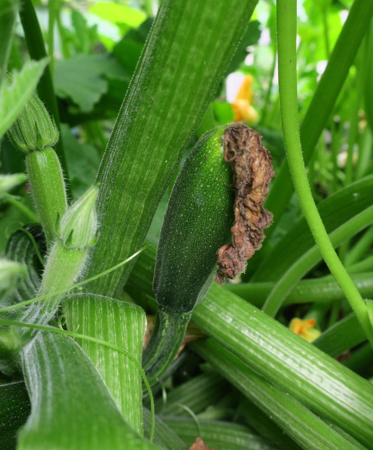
width (the flower bud located at 80,221) (centimetres) = 1.7
the flower bud located at 80,221 depth from viewpoint (centimetres) = 31.7
the green zucchini located at 203,231 width (centimetres) = 5.1
physical length of the flower bud located at 80,221 (centimetres) = 3.2
the dried brown flower located at 246,197 length estimate (centimetres) = 7.5
